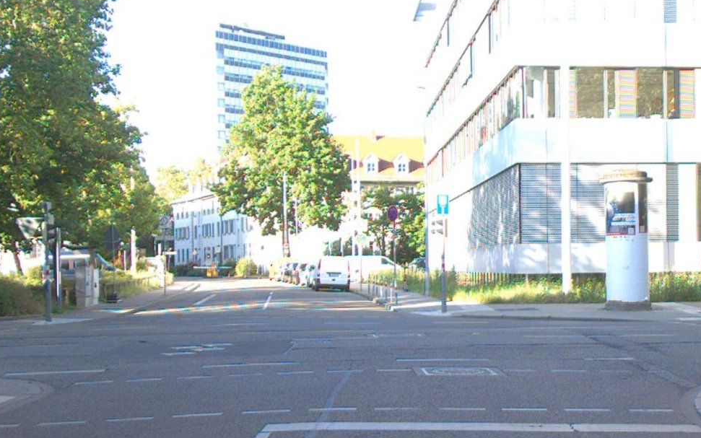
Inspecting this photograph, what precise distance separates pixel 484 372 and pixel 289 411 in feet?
14.4

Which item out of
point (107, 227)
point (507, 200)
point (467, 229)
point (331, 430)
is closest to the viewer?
point (331, 430)

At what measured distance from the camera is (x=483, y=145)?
59336mm

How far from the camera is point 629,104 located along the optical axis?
46.9 meters

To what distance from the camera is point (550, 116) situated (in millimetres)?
51370

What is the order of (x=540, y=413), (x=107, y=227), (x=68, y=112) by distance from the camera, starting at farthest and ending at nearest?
(x=107, y=227)
(x=68, y=112)
(x=540, y=413)

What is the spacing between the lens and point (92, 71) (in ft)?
121

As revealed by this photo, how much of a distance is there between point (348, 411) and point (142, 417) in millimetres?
2284

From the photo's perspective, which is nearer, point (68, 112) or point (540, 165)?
point (68, 112)

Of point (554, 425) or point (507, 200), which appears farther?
point (507, 200)

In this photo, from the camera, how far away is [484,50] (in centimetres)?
5746

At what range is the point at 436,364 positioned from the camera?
1756 cm

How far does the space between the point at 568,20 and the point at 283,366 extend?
2836 centimetres

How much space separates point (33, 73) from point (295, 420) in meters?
31.6

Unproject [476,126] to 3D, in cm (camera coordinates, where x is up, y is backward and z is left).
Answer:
(470, -6189, -668)

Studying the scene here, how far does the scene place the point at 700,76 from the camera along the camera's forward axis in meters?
47.0

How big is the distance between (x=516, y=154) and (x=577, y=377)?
31389mm

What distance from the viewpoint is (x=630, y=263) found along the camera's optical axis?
35.4 meters

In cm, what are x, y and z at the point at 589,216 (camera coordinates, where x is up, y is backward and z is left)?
(14, -4669, -968)

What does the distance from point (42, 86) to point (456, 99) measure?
37.2 m

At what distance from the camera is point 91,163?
153ft

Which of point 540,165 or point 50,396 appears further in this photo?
point 540,165

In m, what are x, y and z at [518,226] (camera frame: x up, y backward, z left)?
(-0.26, -47.17, -6.84)
